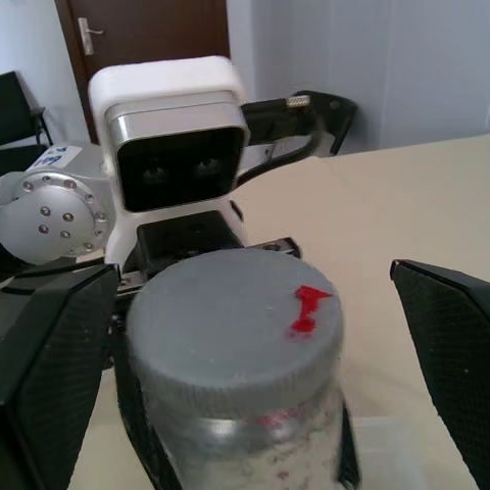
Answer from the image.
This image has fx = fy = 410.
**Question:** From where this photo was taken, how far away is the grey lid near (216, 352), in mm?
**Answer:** 72 mm from the camera.

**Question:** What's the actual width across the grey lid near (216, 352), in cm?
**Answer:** It measures about 4.0 cm.

